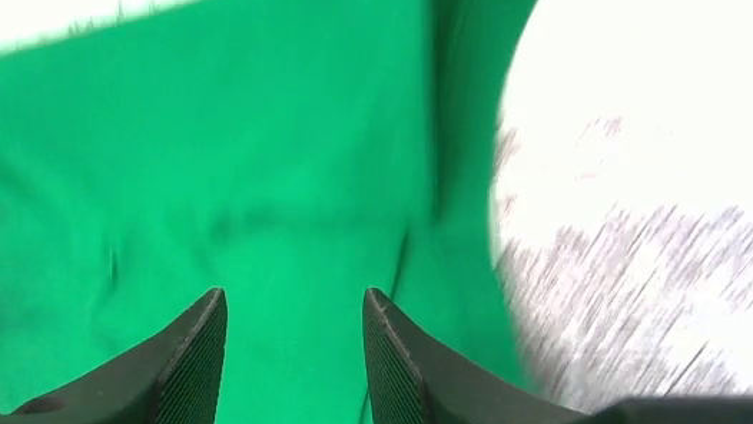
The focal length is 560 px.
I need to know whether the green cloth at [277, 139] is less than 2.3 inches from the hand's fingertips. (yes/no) no
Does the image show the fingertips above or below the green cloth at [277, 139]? below
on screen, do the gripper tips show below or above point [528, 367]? above
